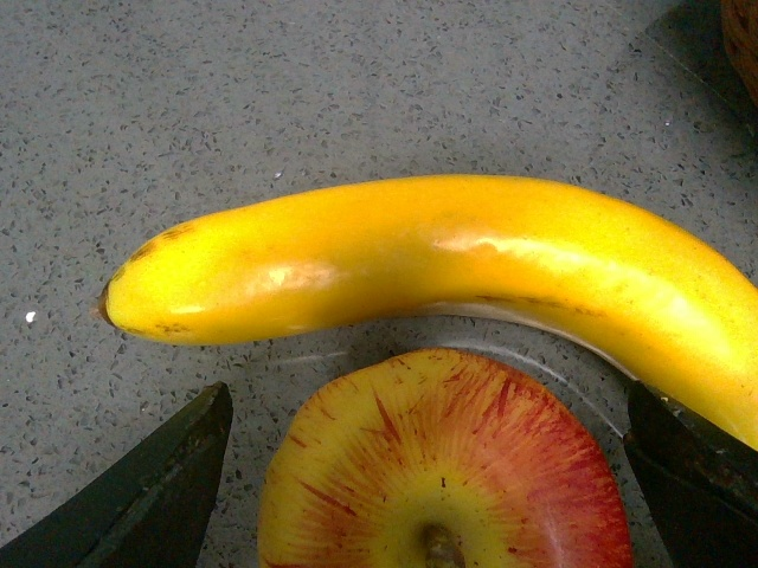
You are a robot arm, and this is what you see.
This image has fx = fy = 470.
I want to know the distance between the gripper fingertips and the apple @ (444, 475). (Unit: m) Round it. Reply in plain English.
The straight-line distance between the gripper tips and the apple @ (444, 475) is 0.03 m.
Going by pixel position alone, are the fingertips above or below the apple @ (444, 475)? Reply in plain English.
The fingertips appear above the apple @ (444, 475) in the picture.
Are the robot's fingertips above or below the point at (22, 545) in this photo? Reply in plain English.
The robot's fingertips appear above the point at (22, 545) in the photo.
